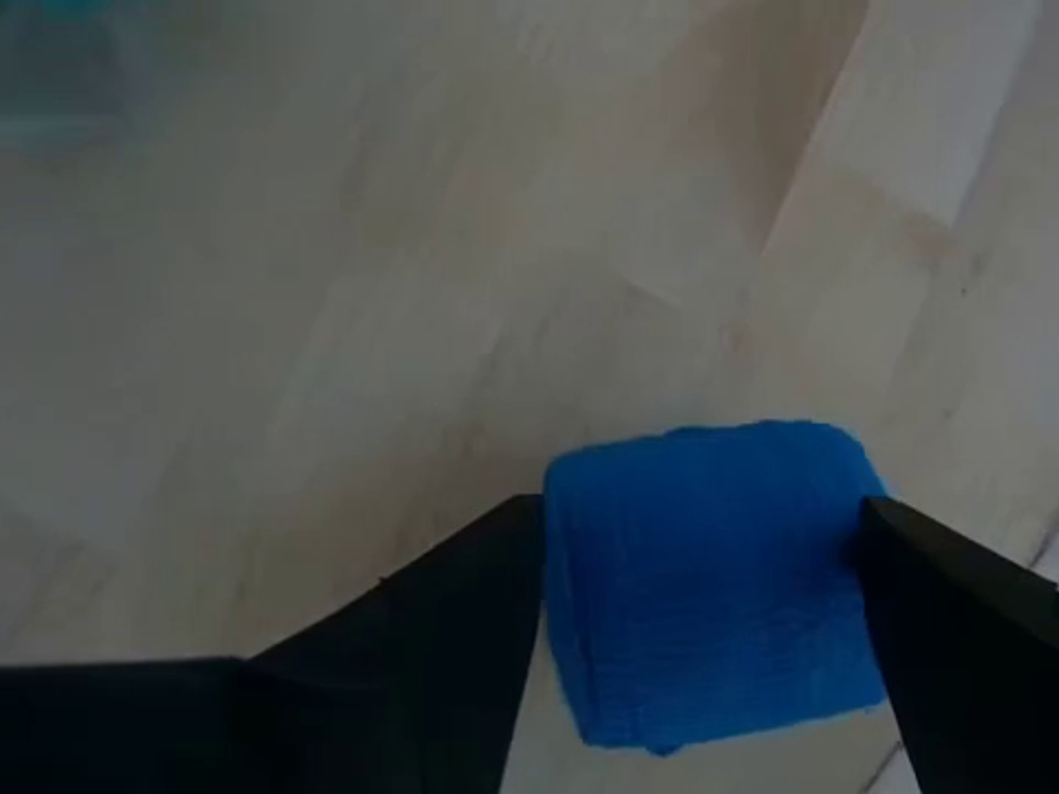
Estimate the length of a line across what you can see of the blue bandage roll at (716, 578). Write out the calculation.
Physical size: about 4.9 cm
Edges: (704, 429), (729, 737)
Size in pixels = sqrt((729 - 704)^2 + (737 - 429)^2) = 309 px
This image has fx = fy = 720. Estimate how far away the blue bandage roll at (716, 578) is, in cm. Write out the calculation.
Depth = focal length * physical size / size in pixels = 720 * 4.9 / 309 = 11.4 cm
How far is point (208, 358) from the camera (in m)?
0.137
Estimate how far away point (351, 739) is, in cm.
4.9
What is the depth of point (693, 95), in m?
0.167
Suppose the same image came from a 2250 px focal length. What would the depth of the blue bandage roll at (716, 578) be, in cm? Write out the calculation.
Depth = focal length * physical size / size in pixels = 2250 * 4.9 / 309 = 35.7 cm
